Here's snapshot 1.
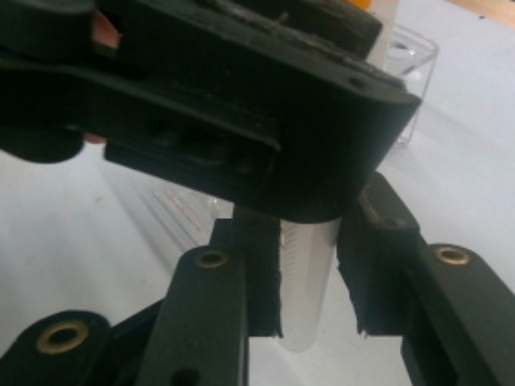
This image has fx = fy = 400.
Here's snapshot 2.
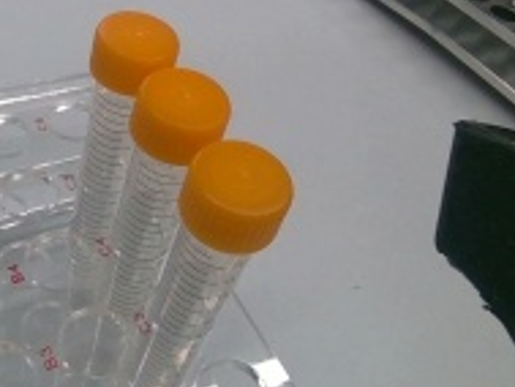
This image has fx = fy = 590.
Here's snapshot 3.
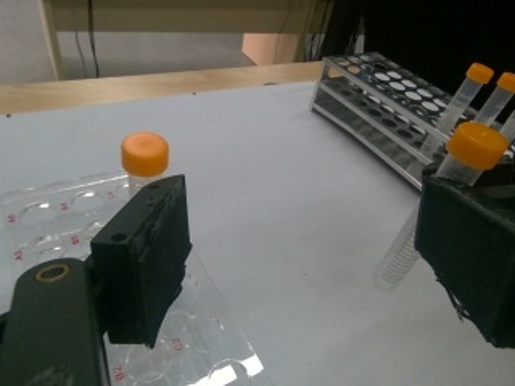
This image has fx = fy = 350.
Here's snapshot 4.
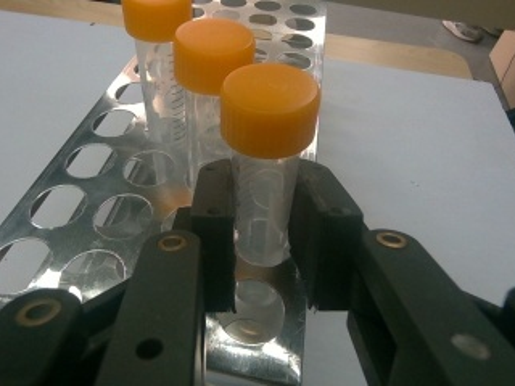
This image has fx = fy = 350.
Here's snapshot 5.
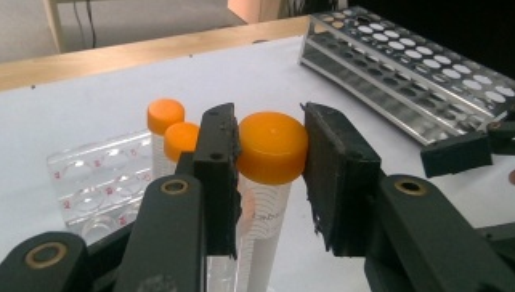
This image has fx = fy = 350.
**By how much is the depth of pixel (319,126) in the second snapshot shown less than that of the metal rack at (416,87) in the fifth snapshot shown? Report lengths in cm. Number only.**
6.9

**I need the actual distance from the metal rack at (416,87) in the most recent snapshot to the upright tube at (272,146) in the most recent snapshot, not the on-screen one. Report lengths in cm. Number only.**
35.5

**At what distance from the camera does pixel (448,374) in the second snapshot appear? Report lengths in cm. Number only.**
25.4

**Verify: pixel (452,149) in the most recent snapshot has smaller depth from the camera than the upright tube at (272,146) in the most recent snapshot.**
no

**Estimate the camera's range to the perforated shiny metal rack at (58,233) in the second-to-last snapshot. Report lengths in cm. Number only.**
10.9

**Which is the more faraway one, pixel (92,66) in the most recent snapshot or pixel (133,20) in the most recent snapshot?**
pixel (133,20) in the most recent snapshot

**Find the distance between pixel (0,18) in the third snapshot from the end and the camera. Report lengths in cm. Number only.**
212.7

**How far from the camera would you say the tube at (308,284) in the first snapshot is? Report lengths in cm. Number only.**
10.1

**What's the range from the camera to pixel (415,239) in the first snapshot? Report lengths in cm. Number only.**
7.5

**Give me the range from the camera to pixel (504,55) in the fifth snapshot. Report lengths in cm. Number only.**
95.3

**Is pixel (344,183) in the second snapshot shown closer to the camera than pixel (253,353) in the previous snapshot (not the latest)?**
no

